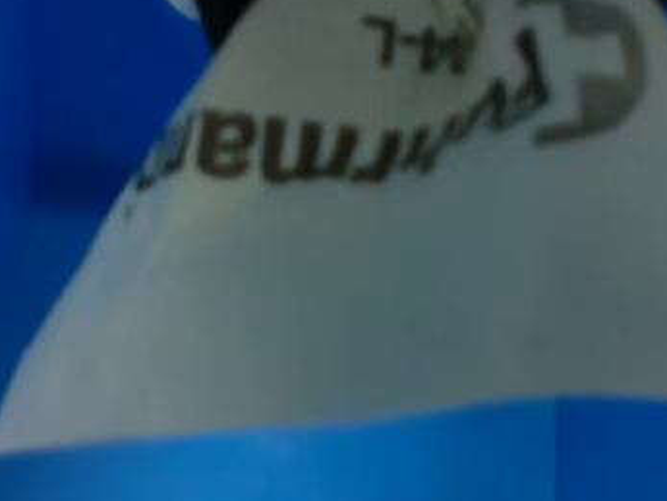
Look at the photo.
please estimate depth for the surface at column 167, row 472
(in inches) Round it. around 10 in
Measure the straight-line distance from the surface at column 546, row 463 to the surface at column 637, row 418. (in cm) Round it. around 5 cm
